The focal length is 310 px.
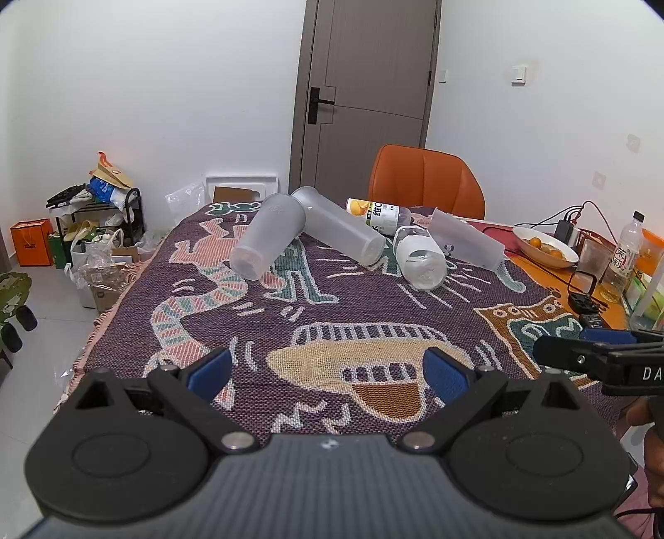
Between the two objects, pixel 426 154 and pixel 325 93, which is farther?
pixel 325 93

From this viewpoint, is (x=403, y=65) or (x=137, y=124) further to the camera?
(x=403, y=65)

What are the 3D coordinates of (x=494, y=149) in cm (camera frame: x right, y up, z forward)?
(76.9, 58.8, 120.1)

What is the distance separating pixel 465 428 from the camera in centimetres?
6.4

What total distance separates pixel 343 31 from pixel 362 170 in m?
0.905

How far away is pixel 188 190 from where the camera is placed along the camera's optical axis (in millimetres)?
1557

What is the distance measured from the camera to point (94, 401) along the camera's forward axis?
69mm

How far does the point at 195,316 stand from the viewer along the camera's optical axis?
12.97 inches

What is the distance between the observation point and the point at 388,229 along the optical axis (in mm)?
569

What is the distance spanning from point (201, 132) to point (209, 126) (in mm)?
61

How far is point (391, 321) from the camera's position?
0.357 metres

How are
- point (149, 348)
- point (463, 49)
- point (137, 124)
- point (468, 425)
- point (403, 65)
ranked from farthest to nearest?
point (403, 65)
point (137, 124)
point (463, 49)
point (149, 348)
point (468, 425)

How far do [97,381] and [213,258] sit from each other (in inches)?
15.12

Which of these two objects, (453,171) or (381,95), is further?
(381,95)

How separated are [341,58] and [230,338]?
1.791 metres

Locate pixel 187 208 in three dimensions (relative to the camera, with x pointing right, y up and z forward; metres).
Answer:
(-0.792, 0.379, 1.576)

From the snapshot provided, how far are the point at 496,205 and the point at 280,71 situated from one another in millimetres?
1361

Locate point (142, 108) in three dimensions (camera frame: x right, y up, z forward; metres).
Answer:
(-1.111, 0.998, 1.390)

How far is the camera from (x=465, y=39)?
1.212 m

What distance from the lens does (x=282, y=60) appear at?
4.713 feet

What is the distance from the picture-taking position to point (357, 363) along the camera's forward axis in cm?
29.3

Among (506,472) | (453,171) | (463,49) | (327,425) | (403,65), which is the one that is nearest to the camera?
(506,472)

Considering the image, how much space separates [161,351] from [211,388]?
0.658ft
